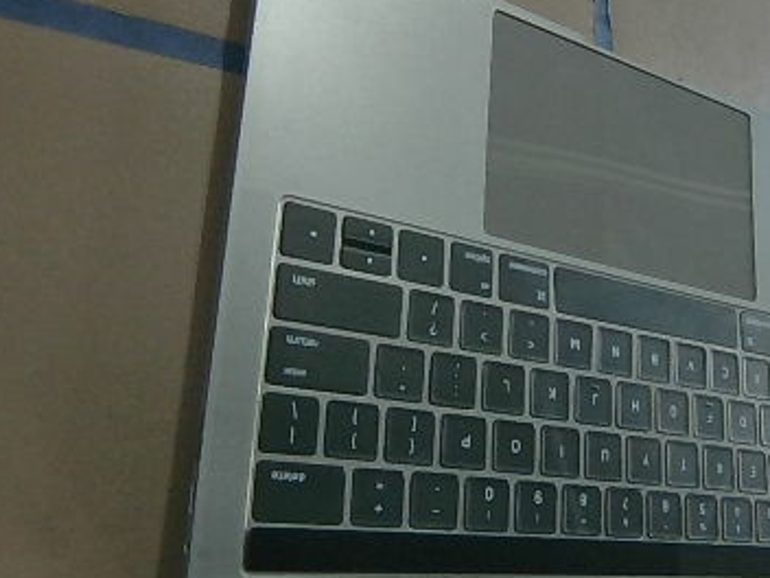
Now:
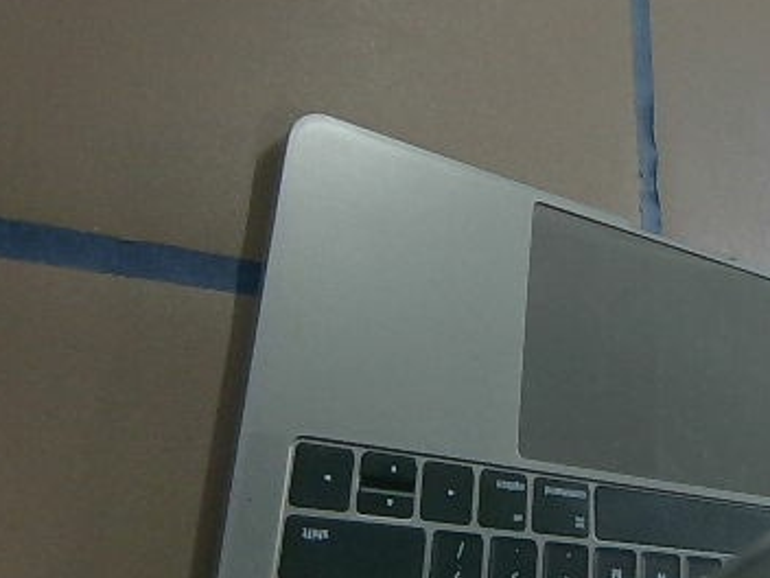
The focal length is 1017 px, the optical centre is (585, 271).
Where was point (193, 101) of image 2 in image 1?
out of view
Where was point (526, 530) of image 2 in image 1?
[492, 298]
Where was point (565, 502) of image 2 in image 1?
[528, 277]
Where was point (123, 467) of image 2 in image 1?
[128, 212]
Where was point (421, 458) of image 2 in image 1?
[396, 226]
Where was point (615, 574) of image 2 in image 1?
[574, 343]
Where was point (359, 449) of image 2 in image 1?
[341, 213]
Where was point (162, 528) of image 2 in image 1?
[166, 268]
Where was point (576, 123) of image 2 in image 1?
out of view
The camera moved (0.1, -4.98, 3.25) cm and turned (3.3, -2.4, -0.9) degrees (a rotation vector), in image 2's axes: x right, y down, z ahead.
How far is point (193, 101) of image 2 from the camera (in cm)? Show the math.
Same point in image 1: out of view, so can't triangulate
Depth by eye ≈ 28.5 cm
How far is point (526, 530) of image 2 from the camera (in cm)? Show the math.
Same point in image 1: (492, 298)
Lens distortion: small
Corrected for the turn = (492, 298) rotated by (-3.3, 2.4, 0.9) degrees = (534, 355)
Disparity in y = 355 - 530 = -175 px
Pixels from centre = 355 - 271 = 84 px
Depth = (focal length · move down - pixels from centre · move ahead) / disparity = (1017 · (-4.98) - 84 · 3.25) / (-175) = (-5064.66 - 273) / (-175) = -5337.66 / (-175) = 30.5 cm
